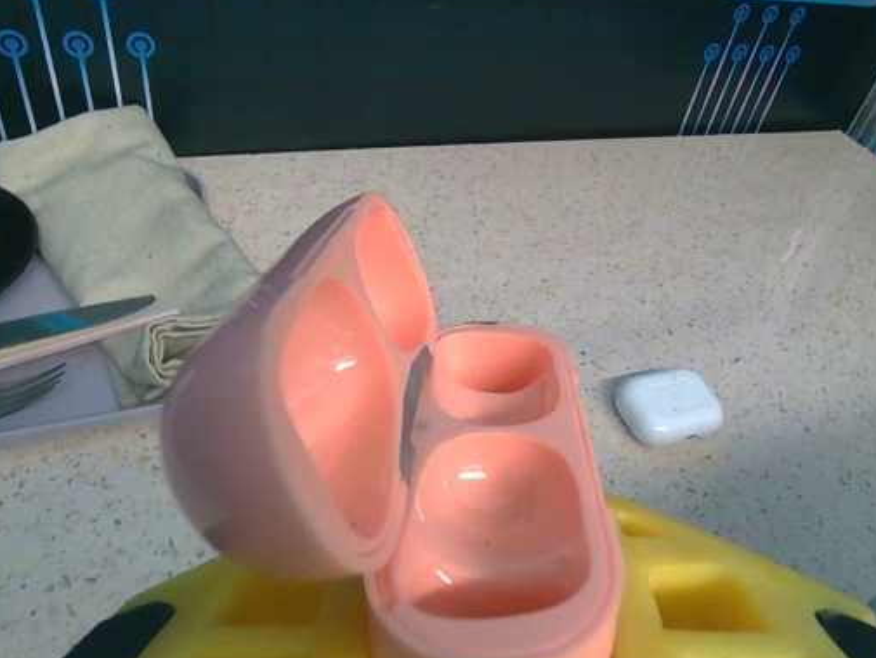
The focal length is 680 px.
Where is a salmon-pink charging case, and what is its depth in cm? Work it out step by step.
Position in the image: (346, 438)
Endpoints: (239, 307), (609, 650)
Span in pixels = √((609 − 239)² + (650 − 307)²) = 505 px
Actual span ≈ 4.4 cm
Depth = focal length × actual span / span in pixels = 680 × 4.4 / 505 = 5.9 cm
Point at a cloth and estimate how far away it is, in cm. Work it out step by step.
Position in the image: (125, 226)
Endpoints: (61, 281), (200, 199)
Span in pixels = √((200 − 61)² + (281 − 199)²) = 161 px
Actual span ≈ 9.0 cm
Depth = focal length × actual span / span in pixels = 680 × 9.0 / 161 = 38.0 cm
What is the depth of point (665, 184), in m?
0.62
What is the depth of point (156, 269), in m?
0.39
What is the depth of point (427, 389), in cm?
8.4
